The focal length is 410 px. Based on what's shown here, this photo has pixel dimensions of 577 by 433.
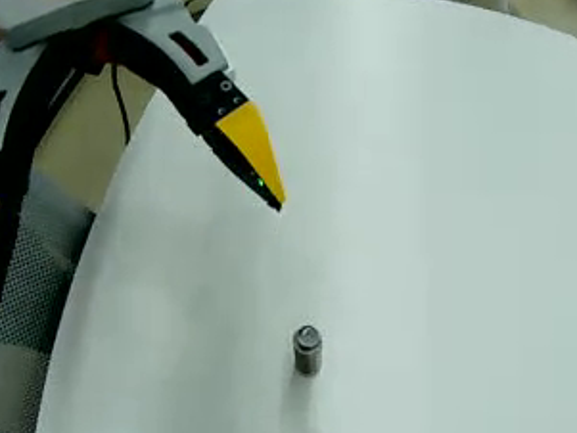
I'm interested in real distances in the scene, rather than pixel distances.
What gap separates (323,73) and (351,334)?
1.010ft

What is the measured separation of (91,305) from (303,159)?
0.721 feet

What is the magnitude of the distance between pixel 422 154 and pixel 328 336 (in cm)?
20.1

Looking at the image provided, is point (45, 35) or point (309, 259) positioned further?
point (309, 259)

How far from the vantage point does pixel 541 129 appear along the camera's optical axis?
1.309 feet

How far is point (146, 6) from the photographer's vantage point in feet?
0.594

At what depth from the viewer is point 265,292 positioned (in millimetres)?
287

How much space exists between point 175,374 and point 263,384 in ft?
0.203

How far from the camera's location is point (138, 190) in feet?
1.159

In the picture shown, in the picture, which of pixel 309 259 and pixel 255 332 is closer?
pixel 255 332

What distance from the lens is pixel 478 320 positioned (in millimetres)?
266

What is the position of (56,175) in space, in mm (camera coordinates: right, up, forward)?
(-954, 214, 1482)

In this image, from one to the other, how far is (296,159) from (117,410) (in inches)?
10.02

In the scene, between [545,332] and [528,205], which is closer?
[545,332]

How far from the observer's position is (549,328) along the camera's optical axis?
10.19 inches

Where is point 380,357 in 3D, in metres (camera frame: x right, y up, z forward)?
(0.062, -0.094, 0.255)

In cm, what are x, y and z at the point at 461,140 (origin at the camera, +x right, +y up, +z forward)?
(17.1, 8.3, 38.0)

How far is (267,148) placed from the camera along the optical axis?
181 mm

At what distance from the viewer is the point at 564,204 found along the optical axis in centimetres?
33.3

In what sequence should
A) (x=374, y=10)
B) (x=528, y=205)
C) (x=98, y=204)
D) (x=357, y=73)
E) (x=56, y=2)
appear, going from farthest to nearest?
(x=98, y=204) → (x=374, y=10) → (x=357, y=73) → (x=528, y=205) → (x=56, y=2)

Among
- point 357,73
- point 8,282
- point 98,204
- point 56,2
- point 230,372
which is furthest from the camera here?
point 98,204

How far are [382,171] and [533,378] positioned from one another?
0.214m

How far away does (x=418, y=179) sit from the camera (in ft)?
1.141
